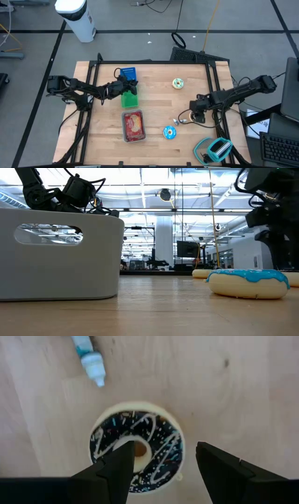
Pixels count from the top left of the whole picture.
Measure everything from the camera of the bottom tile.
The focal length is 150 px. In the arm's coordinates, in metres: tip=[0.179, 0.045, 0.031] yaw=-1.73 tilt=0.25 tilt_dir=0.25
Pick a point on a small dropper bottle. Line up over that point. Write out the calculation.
Small dropper bottle: at (89, 357)
Spot straight below the gripper: (165, 442)
Gap right in the image ~ -0.065 m
Gap up in the image ~ 0.071 m
Image right, in the arm's axes = (cos(yaw), sin(yaw)) = (cos(-1.73), sin(-1.73)) = (-0.159, -0.987)
Image up, in the arm's axes = (-sin(yaw), cos(yaw)) = (0.987, -0.159)
Move = gap right * image right + gap up * image up = -0.065 * (-0.159, -0.987) + 0.071 * (0.987, -0.159) = (0.080, 0.053) m
New position = tip + move = (0.179, 0.045) + (0.080, 0.053) = (0.259, 0.098) m
Distance to move = sqrt(0.080**2 + 0.053**2) = 0.096 m
Lined up before the move (within 0.02 m)? 0.096 >= 0.02, so no
